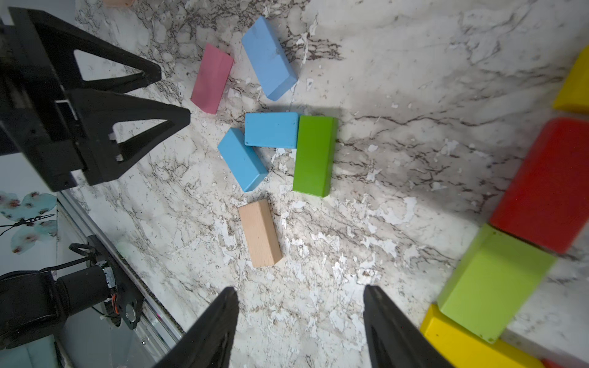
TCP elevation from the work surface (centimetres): 9.2
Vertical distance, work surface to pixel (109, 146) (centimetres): 10.7
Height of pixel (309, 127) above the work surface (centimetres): 1.5
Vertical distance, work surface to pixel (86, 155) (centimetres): 11.6
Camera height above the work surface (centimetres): 17.1
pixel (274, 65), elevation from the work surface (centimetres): 1.5
